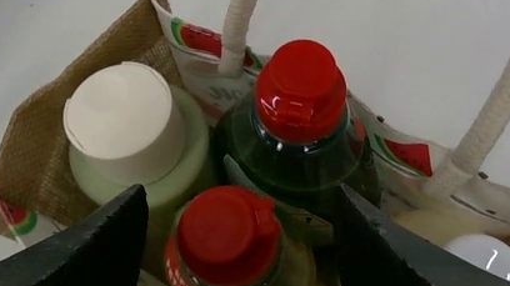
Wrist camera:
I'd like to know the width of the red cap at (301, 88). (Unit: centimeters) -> 3.0 centimeters
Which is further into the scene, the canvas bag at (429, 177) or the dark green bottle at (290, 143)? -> the canvas bag
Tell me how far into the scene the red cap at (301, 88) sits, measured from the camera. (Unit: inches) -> 6.0 inches
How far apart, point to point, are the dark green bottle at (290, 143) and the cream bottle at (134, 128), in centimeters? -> 7.0 centimeters
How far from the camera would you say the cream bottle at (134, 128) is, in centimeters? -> 20.3 centimeters
